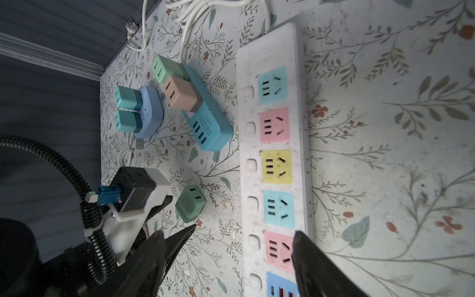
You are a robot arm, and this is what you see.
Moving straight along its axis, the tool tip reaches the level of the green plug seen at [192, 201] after 14.7 cm.
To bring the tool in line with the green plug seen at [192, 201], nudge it left.
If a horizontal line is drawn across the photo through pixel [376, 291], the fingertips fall above it.
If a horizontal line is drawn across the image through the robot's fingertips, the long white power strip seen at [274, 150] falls above it.
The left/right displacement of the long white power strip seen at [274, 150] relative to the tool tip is 5.3 cm right.
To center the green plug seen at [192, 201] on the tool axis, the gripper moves 5.9 cm left and 11.7 cm down.
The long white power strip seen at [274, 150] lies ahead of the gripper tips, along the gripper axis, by 9.9 cm.
